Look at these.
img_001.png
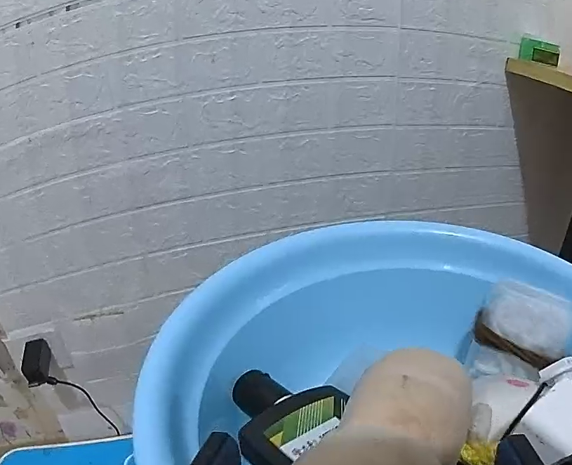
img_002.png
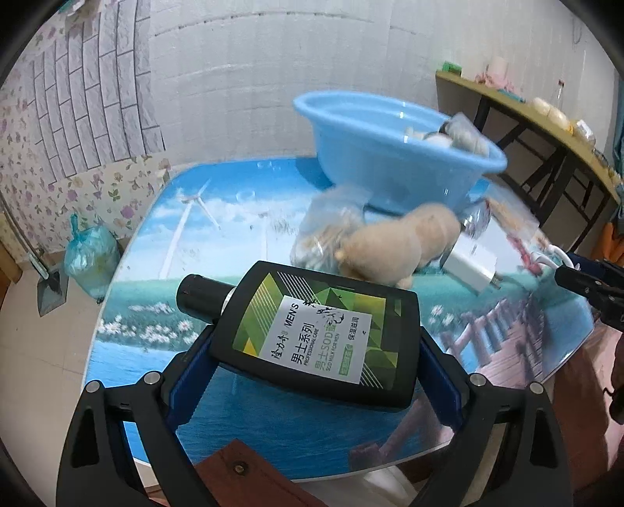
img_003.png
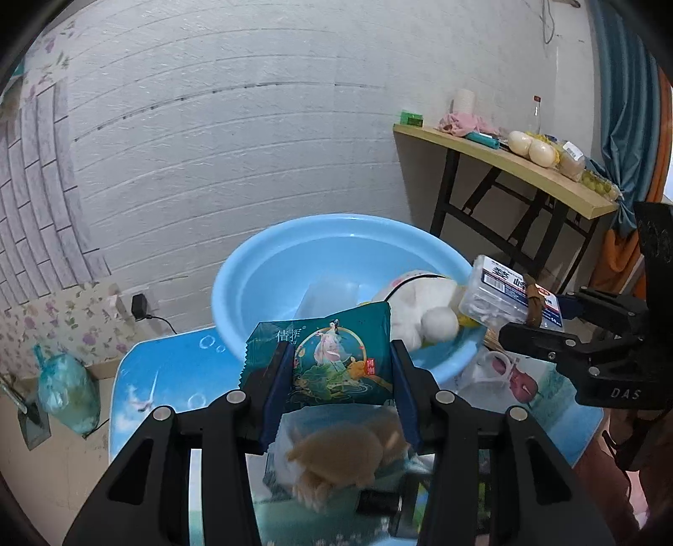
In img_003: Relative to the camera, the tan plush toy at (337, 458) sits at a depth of 12.7 cm.
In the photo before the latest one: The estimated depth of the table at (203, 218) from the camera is 22.0 cm.
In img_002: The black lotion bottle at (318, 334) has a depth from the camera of 9.2 cm.
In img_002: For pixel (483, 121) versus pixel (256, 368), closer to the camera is pixel (256, 368).
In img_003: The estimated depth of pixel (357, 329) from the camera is 11.5 cm.
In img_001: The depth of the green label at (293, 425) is 17.2 cm.
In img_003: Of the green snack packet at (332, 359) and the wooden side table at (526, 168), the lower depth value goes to the green snack packet.
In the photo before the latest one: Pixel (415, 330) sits 9.2 cm from the camera.
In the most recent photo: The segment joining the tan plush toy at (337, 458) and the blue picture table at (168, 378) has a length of 21.5 cm.
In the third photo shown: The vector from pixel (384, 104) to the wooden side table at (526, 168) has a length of 43.8 cm.
